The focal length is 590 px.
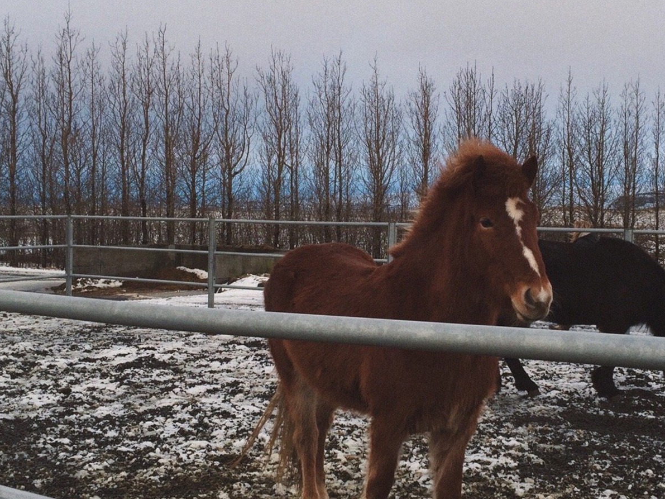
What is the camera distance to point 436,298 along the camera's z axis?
2.38 m

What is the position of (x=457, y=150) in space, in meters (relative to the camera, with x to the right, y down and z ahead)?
(0.58, -0.47, 2.76)

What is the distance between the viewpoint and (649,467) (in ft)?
11.2

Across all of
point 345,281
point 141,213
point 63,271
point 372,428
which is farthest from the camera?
point 141,213

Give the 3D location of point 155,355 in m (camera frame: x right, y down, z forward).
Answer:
(-1.80, 1.08, 6.10)

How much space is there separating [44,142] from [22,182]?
1.82 metres

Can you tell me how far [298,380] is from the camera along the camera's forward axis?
3026 mm

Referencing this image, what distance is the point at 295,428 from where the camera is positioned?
3.07 meters

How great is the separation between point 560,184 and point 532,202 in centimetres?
1725

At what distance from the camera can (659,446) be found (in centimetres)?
379

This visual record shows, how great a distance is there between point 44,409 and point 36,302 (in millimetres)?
3781

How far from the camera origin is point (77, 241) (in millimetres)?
20353

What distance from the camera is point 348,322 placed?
90cm

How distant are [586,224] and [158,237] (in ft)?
45.5

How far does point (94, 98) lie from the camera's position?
2079 centimetres

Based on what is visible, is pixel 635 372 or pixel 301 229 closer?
pixel 635 372

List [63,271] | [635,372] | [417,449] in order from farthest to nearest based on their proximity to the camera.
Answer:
[63,271], [635,372], [417,449]

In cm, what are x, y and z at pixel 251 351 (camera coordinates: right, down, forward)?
(-87, 110, 642)

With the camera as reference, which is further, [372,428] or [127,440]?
[127,440]

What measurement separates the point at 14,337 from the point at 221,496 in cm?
506

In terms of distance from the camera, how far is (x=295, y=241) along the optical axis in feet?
60.0

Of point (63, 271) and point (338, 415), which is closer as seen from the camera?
point (338, 415)

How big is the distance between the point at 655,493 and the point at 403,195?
16.0 metres
